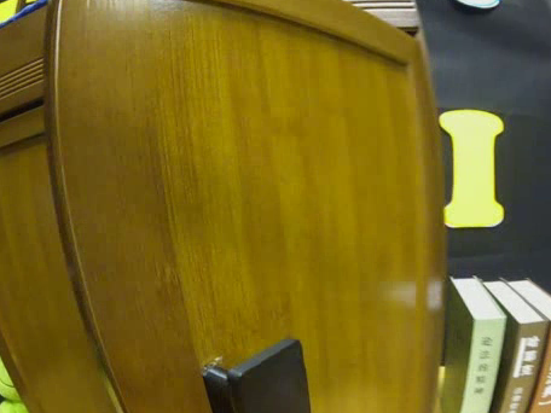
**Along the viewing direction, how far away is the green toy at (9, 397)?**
20.0 in

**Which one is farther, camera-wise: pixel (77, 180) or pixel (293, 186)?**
Pixel (293, 186)

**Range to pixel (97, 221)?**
3.9 in

